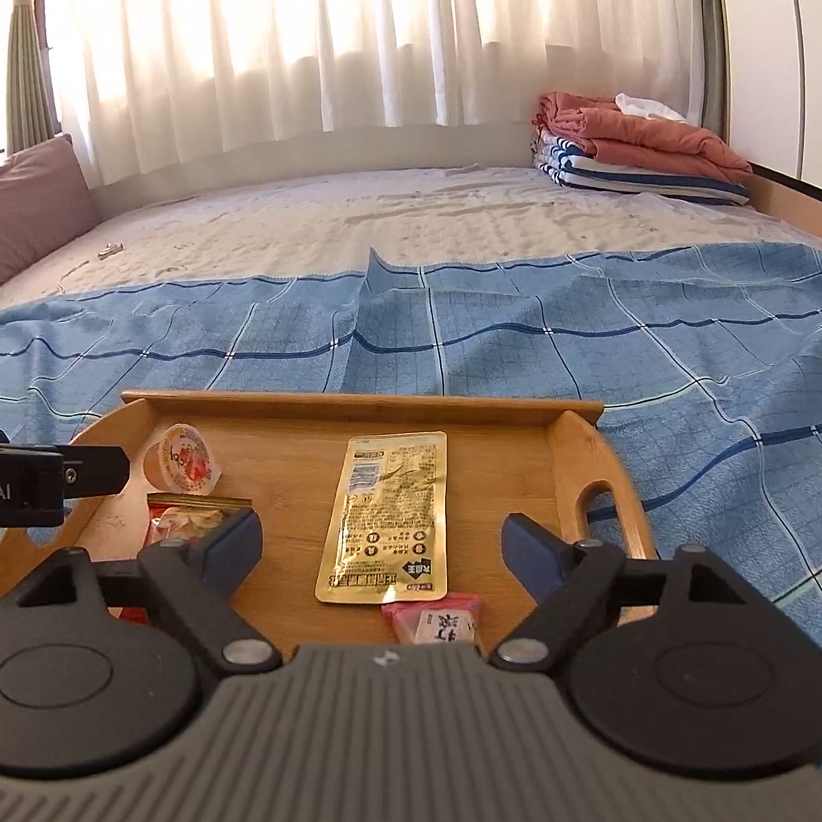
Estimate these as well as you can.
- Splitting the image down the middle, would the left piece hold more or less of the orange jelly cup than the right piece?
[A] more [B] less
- [A] more
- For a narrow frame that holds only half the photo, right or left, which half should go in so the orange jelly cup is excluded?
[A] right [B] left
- [A] right
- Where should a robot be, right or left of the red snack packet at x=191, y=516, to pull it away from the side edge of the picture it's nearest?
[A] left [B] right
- [B] right
